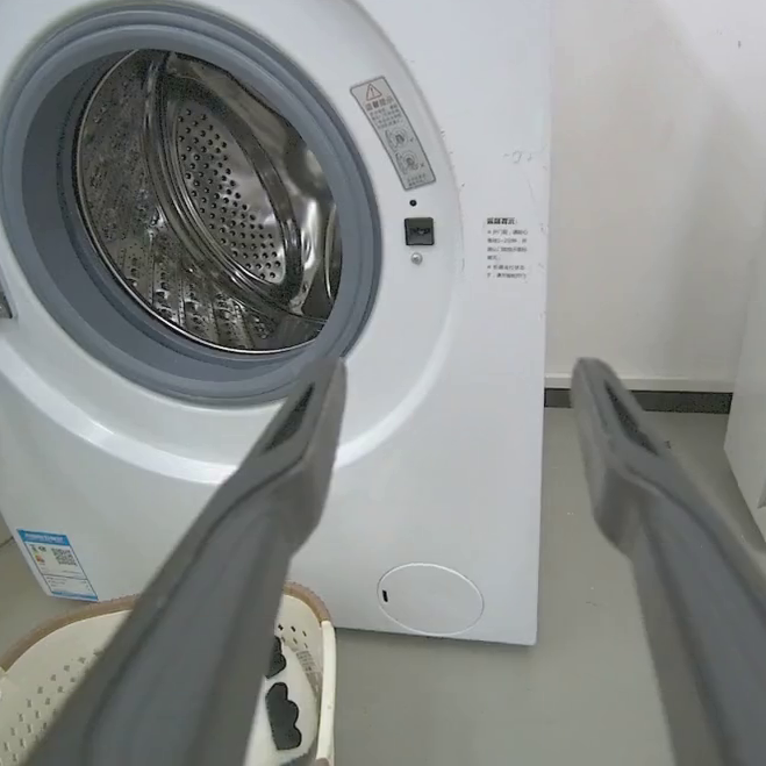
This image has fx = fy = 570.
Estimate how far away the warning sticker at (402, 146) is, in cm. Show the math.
Real size ≈ 8.0 cm
Opposite edges: (366, 80), (423, 184)
Size in pixels = sqrt((423 - 366)^2 + (184 - 80)^2) = 119 px
Depth = focal length * real size / size in pixels = 570 * 8.0 / 119 = 38.3 cm
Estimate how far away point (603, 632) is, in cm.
64.8
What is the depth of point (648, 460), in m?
0.083
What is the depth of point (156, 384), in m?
0.538
